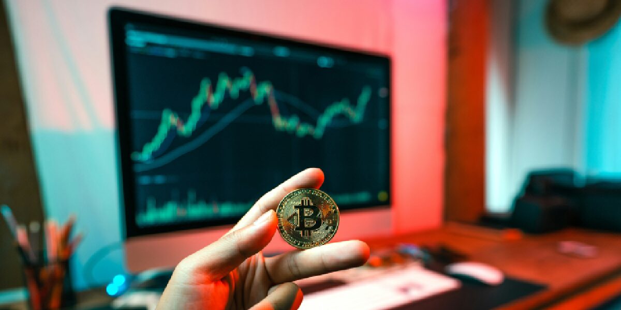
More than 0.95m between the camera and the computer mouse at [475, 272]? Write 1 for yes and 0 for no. 0
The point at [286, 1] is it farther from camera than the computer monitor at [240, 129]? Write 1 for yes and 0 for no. 1
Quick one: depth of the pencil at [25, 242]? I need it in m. That's 0.618m.
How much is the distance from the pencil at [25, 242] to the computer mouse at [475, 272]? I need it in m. My estimate is 0.830m.
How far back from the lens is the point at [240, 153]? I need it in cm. The depth is 69.7cm.
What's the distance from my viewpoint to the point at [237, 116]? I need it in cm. It's 69.4cm away.
